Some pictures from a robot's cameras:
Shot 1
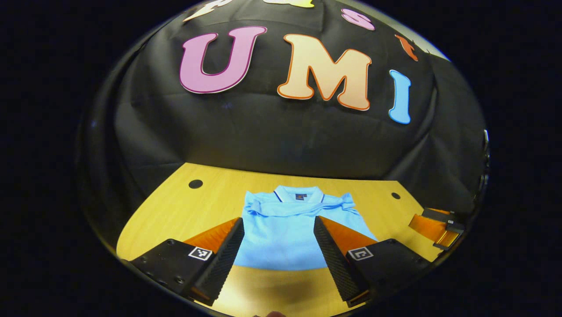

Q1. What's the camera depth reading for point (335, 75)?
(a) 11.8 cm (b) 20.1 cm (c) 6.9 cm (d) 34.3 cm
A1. (d)

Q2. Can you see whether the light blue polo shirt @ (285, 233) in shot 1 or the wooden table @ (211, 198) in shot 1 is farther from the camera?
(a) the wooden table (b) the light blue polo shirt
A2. (a)

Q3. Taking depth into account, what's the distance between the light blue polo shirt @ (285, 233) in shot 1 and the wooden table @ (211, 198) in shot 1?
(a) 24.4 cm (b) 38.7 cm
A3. (a)

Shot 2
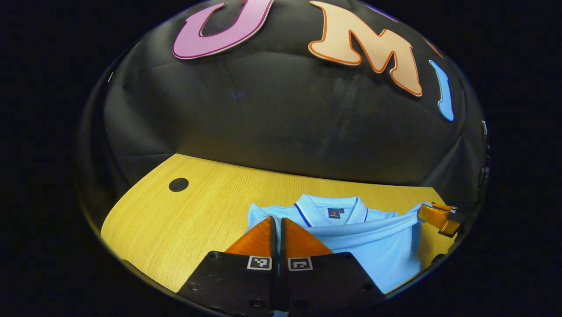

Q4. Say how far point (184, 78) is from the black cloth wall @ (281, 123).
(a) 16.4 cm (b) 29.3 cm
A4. (b)

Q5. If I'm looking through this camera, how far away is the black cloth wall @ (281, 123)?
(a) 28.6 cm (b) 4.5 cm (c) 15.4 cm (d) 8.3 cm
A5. (a)

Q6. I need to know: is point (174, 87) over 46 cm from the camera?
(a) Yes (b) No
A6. (b)

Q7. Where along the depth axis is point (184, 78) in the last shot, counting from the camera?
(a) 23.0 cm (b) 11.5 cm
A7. (a)

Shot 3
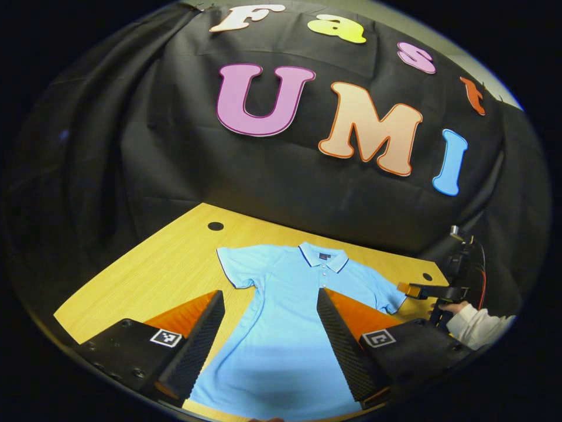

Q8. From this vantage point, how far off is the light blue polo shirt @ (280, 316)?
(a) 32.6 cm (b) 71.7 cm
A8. (a)

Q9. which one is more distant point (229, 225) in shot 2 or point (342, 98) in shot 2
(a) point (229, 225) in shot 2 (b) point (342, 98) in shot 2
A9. (b)

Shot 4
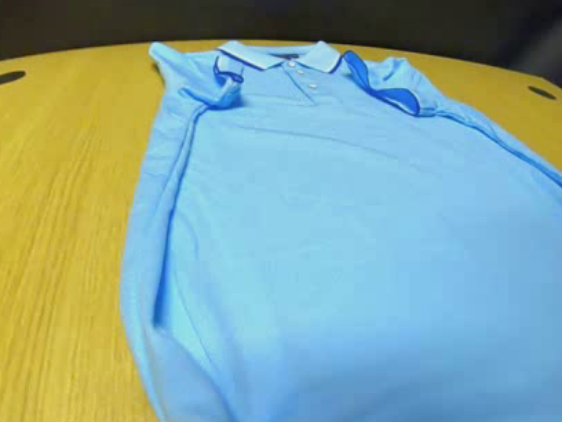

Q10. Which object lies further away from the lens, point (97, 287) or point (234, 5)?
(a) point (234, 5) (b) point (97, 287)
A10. (a)

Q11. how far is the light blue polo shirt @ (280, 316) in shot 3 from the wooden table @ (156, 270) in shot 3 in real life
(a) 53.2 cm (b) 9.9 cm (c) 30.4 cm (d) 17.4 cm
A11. (c)

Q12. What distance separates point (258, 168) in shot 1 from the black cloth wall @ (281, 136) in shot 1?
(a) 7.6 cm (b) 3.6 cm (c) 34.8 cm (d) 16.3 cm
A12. (d)

